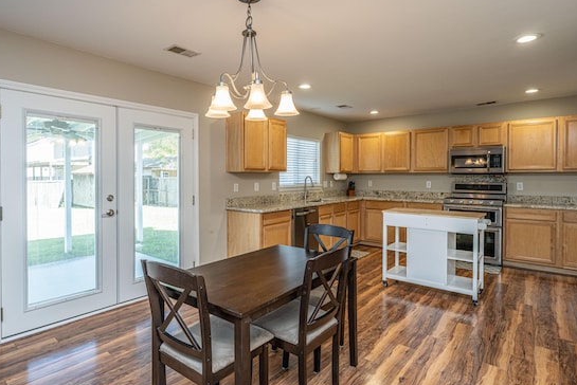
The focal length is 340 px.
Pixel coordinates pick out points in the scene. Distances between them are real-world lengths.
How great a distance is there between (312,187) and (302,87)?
231cm

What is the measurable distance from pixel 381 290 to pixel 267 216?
5.24 ft

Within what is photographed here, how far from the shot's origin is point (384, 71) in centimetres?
363

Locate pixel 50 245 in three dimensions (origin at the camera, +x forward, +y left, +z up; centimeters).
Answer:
(288, 207, -46)

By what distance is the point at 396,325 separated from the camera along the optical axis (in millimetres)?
3069

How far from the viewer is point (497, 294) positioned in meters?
3.88

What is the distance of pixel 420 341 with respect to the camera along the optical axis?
9.14 feet

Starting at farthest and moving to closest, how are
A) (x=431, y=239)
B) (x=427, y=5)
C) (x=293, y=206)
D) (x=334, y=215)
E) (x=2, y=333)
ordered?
(x=334, y=215) → (x=293, y=206) → (x=431, y=239) → (x=2, y=333) → (x=427, y=5)

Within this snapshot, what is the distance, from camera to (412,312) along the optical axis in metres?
3.35

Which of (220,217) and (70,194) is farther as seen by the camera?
(220,217)

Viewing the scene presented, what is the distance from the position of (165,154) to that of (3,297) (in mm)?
1863

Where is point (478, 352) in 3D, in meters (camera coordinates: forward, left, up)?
(2.61, -1.42, -1.20)

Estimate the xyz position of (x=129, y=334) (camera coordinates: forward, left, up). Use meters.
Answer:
(2.82, 1.33, -1.19)

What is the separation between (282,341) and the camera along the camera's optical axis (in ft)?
6.30

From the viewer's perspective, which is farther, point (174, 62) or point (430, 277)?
point (430, 277)

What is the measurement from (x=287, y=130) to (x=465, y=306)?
3.41 meters

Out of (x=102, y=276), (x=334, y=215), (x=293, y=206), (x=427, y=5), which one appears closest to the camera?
(x=427, y=5)

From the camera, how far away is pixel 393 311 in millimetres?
3365

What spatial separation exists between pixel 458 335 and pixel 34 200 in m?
3.72

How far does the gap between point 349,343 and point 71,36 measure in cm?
319

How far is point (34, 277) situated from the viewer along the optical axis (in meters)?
2.80

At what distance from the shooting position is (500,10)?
2.32 m

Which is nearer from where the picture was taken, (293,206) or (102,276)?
(102,276)
